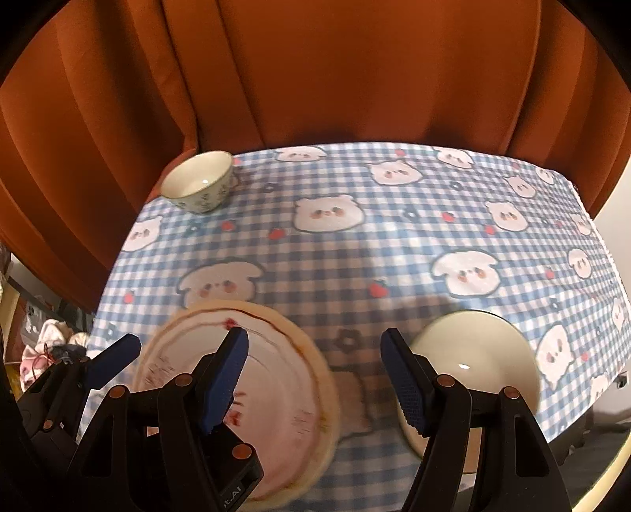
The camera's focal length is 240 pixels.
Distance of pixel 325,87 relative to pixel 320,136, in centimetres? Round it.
12 centimetres
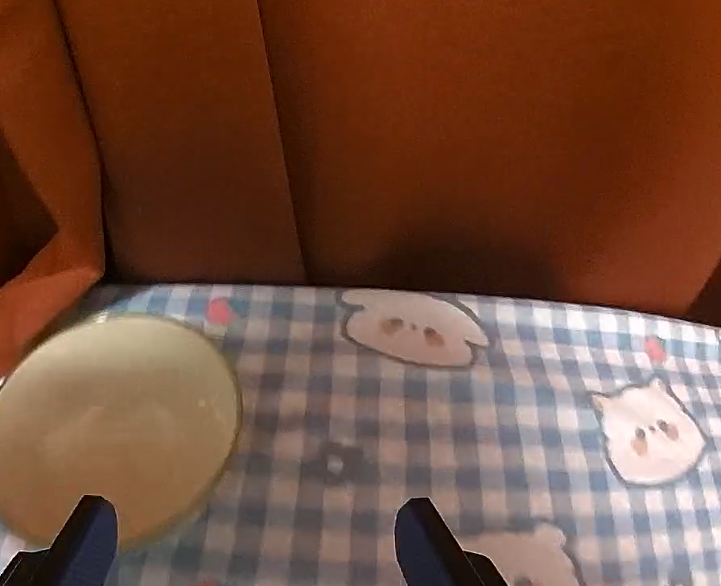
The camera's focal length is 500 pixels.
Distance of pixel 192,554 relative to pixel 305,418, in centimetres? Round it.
10 centimetres
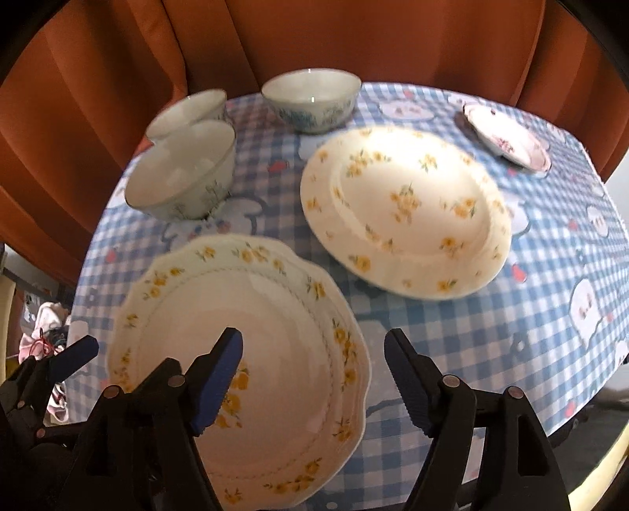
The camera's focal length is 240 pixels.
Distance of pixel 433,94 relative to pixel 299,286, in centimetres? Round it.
47 centimetres
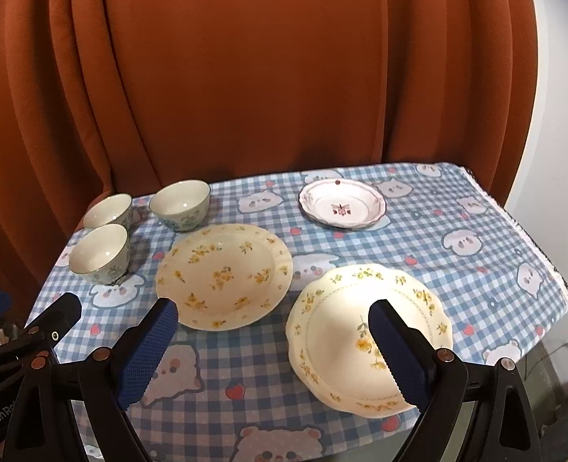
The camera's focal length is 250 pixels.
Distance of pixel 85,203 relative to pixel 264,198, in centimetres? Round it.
54 centimetres
